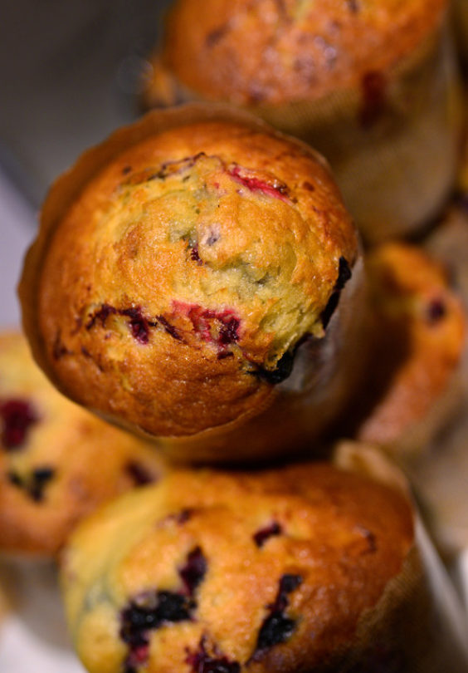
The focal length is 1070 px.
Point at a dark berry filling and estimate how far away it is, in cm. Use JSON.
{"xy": [277, 618], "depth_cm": 20.7}
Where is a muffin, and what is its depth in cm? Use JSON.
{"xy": [199, 286], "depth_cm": 19.3}
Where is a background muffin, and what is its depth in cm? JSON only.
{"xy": [234, 571], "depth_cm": 21.1}
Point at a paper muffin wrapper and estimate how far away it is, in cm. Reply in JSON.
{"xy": [313, 358], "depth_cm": 20.6}
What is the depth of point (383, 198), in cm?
27.2
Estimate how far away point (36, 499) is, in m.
0.25
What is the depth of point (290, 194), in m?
0.20
